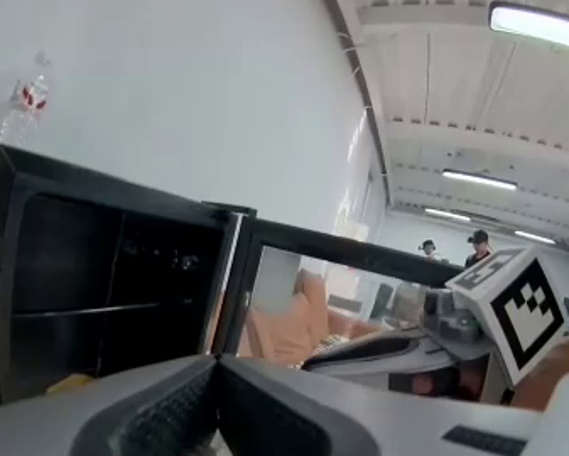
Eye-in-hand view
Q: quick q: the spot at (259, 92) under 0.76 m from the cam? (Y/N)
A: N
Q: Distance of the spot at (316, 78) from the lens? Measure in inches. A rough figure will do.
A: It's 62 in away.
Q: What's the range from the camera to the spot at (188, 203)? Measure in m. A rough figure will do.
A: Somewhere near 0.35 m.
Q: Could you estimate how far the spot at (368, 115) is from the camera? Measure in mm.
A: Approximately 3181 mm.
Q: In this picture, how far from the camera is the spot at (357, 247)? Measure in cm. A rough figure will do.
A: Maybe 41 cm.
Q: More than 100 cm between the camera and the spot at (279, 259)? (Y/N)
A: N
